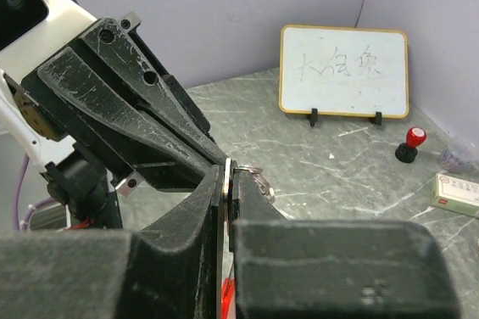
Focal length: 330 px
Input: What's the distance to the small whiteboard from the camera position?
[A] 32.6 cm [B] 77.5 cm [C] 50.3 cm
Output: [B]
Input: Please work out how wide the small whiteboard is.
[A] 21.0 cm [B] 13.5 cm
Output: [A]
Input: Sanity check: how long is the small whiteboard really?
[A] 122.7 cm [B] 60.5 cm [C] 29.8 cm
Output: [C]
